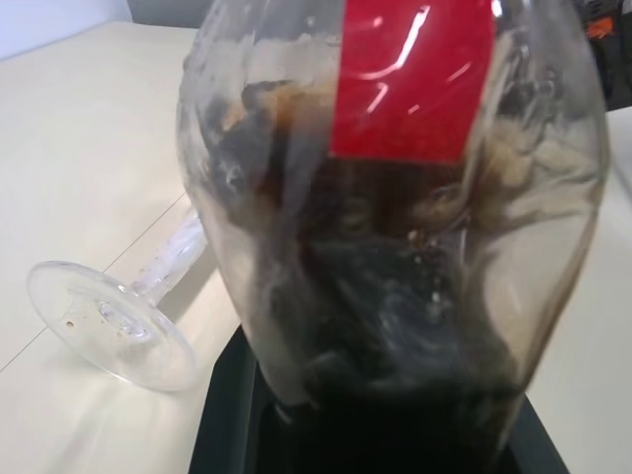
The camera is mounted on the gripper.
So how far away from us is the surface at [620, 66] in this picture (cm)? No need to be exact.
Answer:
About 21 centimetres.
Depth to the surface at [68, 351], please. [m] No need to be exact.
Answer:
About 0.19 metres.
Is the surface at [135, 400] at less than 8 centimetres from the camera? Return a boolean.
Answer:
False
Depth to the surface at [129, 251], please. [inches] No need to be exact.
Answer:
About 9 inches.
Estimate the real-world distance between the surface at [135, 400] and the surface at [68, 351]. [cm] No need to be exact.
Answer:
About 5 centimetres.
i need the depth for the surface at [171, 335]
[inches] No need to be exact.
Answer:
About 6 inches.
